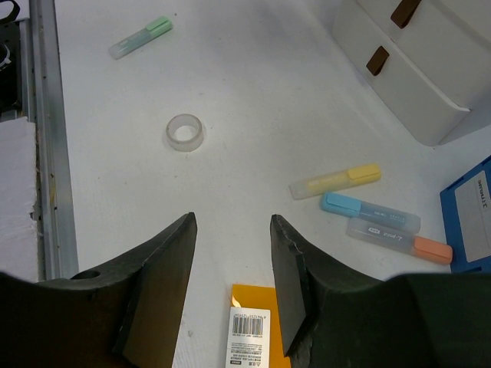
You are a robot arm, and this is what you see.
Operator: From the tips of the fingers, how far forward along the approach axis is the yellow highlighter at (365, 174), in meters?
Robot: 0.173
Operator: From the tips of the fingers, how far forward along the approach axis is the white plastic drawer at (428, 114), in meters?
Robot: 0.238
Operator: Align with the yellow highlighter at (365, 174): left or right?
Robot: right
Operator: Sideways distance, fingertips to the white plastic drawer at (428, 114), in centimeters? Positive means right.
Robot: +24.2
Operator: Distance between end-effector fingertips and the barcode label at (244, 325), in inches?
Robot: 7.8
